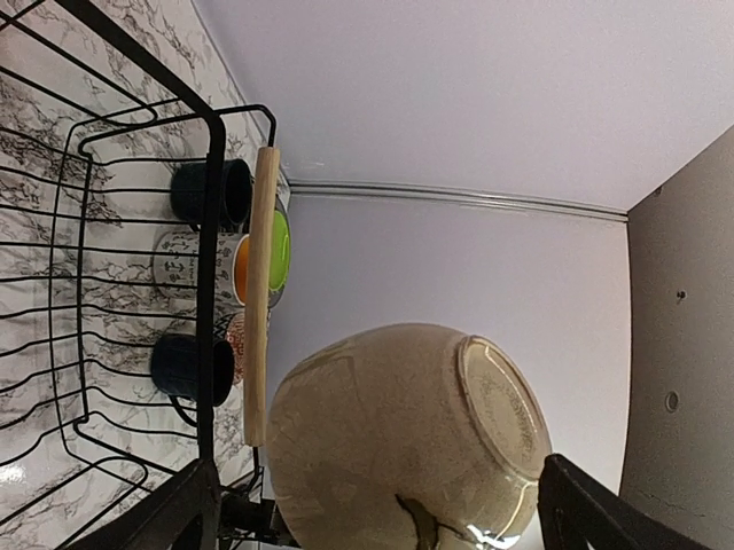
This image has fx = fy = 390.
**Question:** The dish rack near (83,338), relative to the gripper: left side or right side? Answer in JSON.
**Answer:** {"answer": "left"}

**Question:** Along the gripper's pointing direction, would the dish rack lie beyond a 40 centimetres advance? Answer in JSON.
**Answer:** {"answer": false}

